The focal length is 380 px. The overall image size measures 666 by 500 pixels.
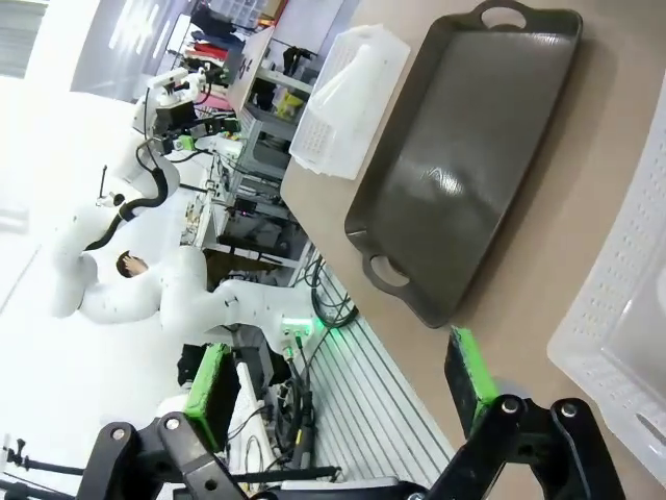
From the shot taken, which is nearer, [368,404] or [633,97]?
[633,97]

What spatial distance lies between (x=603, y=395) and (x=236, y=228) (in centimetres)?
289.4

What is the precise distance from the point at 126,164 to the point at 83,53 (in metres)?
4.218

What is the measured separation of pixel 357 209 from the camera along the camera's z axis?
0.597 m

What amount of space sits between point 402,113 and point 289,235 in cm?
254.4

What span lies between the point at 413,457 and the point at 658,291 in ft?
1.694

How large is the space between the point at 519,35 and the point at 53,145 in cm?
459.4

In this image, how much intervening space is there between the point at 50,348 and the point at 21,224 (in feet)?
6.287

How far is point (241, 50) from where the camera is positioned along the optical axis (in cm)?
298.9

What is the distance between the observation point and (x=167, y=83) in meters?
0.600

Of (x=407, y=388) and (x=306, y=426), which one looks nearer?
(x=407, y=388)

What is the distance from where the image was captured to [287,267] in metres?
2.909

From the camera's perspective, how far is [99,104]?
11.269 feet

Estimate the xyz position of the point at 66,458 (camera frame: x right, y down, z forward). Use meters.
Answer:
(-2.078, 1.545, 2.084)

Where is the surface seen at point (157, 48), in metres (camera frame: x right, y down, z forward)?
(-2.632, -3.140, 4.573)

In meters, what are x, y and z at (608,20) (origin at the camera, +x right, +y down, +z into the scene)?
(0.291, -0.253, 0.261)

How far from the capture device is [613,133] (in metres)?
0.265

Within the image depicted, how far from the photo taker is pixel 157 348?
3343 millimetres

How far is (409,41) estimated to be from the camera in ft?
1.972

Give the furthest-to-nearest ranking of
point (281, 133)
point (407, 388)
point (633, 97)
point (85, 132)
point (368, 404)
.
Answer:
point (85, 132) > point (281, 133) > point (368, 404) > point (407, 388) > point (633, 97)

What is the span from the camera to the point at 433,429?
574mm

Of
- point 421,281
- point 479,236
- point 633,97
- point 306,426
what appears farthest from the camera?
point 306,426

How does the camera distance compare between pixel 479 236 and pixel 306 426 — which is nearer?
pixel 479 236
